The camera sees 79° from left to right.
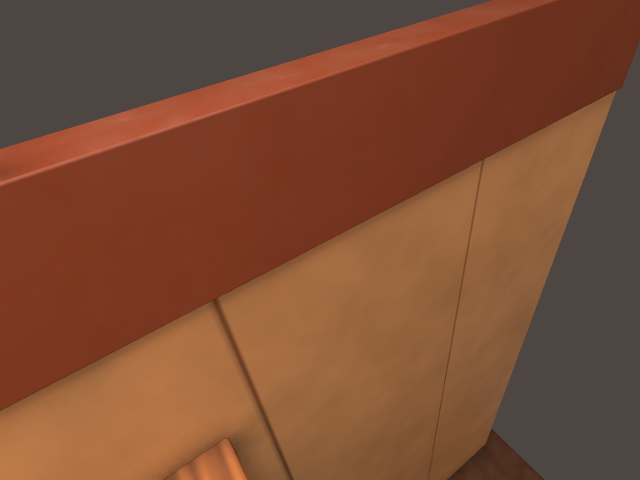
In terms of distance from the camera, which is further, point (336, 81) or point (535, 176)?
point (535, 176)

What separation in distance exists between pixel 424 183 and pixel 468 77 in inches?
3.69

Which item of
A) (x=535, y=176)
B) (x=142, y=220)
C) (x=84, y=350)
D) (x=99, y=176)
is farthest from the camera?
(x=535, y=176)

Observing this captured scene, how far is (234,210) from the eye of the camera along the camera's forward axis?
257 mm

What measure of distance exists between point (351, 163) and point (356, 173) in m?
0.011

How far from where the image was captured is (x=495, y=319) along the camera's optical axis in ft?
2.174

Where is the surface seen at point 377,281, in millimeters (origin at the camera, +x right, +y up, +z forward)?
(60, -43, 403)

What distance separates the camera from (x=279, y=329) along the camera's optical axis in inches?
13.87

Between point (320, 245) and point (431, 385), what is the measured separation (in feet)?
1.442

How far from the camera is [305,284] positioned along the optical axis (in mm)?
342

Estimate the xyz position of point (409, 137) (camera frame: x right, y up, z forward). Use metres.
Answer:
(0.073, 0.083, 0.316)

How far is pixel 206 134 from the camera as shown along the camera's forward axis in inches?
8.71

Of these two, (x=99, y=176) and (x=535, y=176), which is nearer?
(x=99, y=176)

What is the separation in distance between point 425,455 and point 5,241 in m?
0.890

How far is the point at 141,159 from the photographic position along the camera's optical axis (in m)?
0.208

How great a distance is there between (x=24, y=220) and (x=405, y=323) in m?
0.403

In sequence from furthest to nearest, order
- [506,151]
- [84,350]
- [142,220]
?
[506,151], [84,350], [142,220]

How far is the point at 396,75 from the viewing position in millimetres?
277

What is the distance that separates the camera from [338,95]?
0.846 ft

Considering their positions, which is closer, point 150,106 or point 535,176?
point 150,106

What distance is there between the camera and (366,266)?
1.244 ft

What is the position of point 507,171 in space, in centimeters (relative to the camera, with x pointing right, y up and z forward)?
(21.2, 7.8, 44.0)

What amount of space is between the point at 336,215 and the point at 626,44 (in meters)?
0.408
